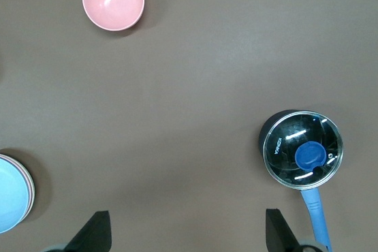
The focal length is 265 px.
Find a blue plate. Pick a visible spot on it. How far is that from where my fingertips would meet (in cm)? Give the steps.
Where the fingertips would meet: at (188, 214), depth: about 16.4 cm
Blue plate: at (2, 193), depth: about 65.3 cm
Forward = object depth - fingertip depth = 65.3 - 16.4 = 48.9 cm
Right of the fingertips: about -49.8 cm
Down from the fingertips: about 12.8 cm
Distance = sqrt(forward^2 + right^2 + down^2) = sqrt(48.9^2 + (-49.8)^2 + 12.8^2) = 71.0 cm
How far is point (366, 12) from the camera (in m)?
0.60
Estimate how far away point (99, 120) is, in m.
0.65
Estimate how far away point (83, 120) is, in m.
0.66
